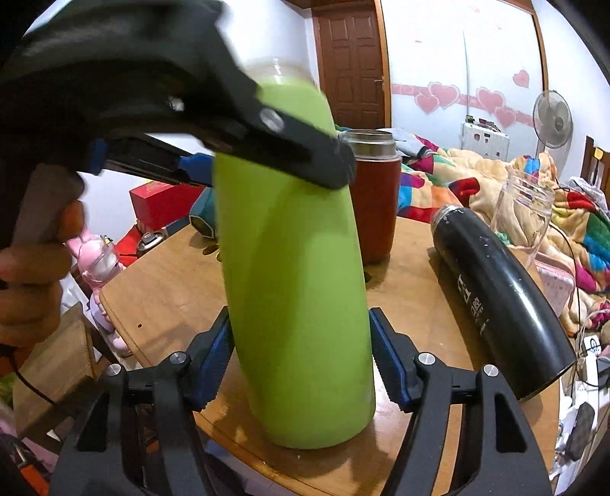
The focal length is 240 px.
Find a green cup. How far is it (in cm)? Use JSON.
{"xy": [297, 267], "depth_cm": 8.2}
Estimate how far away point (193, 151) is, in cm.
133.9
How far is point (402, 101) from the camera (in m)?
1.600
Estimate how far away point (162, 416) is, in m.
0.046
